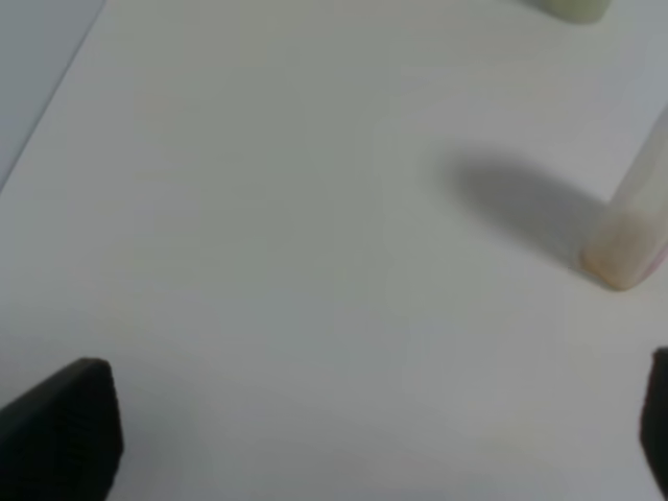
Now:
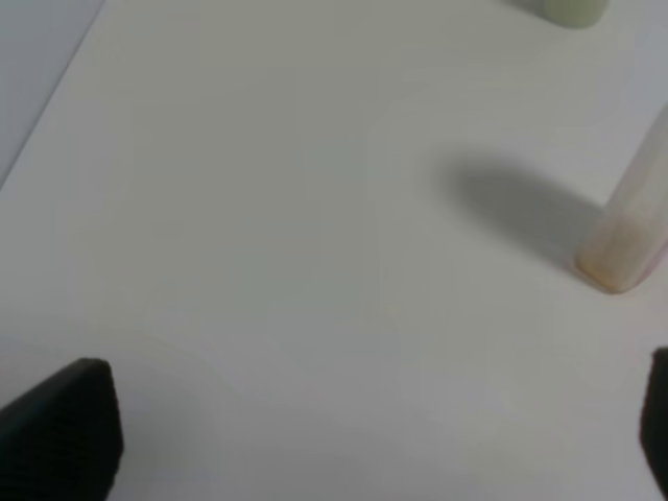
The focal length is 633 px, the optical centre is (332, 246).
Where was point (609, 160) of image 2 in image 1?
[612, 157]
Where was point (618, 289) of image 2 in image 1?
[622, 286]
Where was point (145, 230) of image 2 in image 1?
[146, 226]
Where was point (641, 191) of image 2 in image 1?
[645, 188]
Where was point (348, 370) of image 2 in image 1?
[349, 367]
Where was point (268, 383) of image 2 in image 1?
[269, 380]
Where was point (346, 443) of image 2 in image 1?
[346, 440]
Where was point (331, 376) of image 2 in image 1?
[332, 373]
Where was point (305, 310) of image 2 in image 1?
[306, 307]
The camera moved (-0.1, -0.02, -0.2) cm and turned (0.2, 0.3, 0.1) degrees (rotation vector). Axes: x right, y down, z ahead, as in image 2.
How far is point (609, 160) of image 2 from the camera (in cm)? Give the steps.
Same point in image 1: (612, 157)
Lens distortion: small
With the camera's turn undone = (612, 157) rotated by (-0.2, -0.3, -0.1) degrees = (608, 159)
Parallax in x = 608 - 609 = -1 px, too small to triangulate
Depth ≈ 44.2 cm
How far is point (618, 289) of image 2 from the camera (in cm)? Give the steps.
Same point in image 1: (622, 286)
Lens distortion: small
With the camera's turn undone = (622, 286) rotated by (-0.2, -0.3, -0.1) degrees = (618, 288)
Parallax in y = 288 - 289 = -1 px, too small to triangulate
Depth ≈ 36.8 cm
